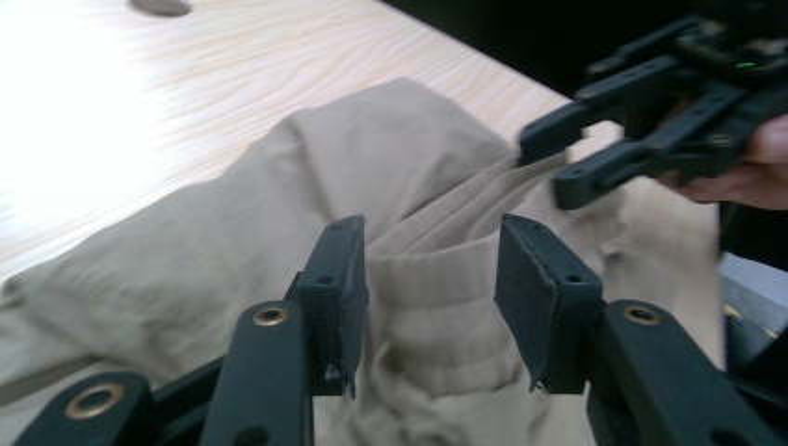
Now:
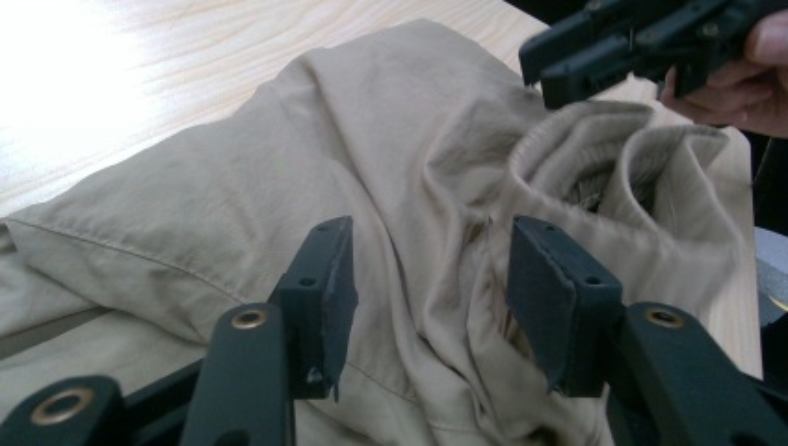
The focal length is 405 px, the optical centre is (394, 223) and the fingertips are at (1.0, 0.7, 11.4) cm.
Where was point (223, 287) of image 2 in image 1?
[210, 334]
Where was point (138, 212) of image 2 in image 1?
[135, 268]
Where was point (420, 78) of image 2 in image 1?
[397, 136]
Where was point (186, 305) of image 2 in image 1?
[175, 352]
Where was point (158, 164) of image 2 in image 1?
[155, 223]
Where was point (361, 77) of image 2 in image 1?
[342, 135]
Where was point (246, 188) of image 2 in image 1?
[233, 244]
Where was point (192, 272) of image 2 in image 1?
[182, 321]
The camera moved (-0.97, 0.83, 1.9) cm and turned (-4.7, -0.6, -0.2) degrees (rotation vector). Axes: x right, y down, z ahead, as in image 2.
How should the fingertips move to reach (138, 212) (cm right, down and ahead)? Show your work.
Match in image 1: (135, 268)
Lens distortion: small
Corrected for the turn = (135, 268) rotated by (4.7, 0.6, 0.2) degrees = (142, 234)
Parallax in y = 234 - 212 = 22 px
Pixels from centre = 234 - 223 = 11 px
Depth = (focal length * move down - pixels from centre * move ahead) / parallax = (405 * 0.83 - 11 * 1.9) / 22 = (336.15 - 20.9) / 22 = 315.25 / 22 = 14.3 cm
Right of the camera = (x - centre x) * depth / focal length = (138 - 394) * 14.3 / 405 = -9.0 cm
Down from the camera = (y - centre y) * depth / focal length = (212 - 223) * 14.3 / 405 = -0.4 cm
Offset = (right, down, depth) - fingertips = (-9.0, -0.4, 14.3) - (1.0, 0.7, 11.4) = (-10.0, -1.1, 2.9) cm
If I closed now, would that point be between the fingertips? no
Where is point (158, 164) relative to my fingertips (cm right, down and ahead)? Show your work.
Match in image 1: (155, 223)
Lens distortion: small
Corrected for the turn = (155, 223) rotated by (4.7, 0.6, 0.2) degrees = (160, 189)
Parallax in y = 189 - 164 = 25 px
Pixels from centre = 189 - 223 = -34 px
Depth = (focal length * move down - pixels from centre * move ahead) / parallax = (405 * 0.83 - (-34) * 1.9) / 25 = (336.15 - (-64.6)) / 25 = 400.75 / 25 = 16.0 cm
Right of the camera = (x - centre x) * depth / focal length = (158 - 394) * 16.0 / 405 = -9.3 cm
Down from the camera = (y - centre y) * depth / focal length = (164 - 223) * 16.0 / 405 = -2.3 cm
Offset = (right, down, depth) - fingertips = (-9.3, -2.3, 16.0) - (1.0, 0.7, 11.4) = (-10.3, -3.0, 4.6) cm
If I closed now, would that point be between the fingertips? no
